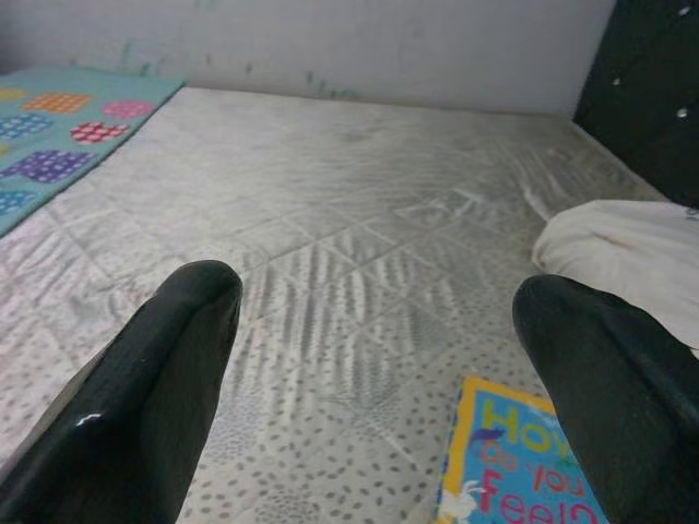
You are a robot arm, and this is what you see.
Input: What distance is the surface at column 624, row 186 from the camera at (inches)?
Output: 42.4 inches
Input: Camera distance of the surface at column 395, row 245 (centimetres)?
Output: 78.1 centimetres
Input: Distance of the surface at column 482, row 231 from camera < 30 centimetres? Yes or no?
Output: no
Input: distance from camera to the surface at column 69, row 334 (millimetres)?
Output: 563 millimetres
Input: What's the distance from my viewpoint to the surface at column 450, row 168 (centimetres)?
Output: 106.5 centimetres
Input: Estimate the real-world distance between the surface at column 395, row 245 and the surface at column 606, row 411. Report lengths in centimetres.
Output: 71.2 centimetres
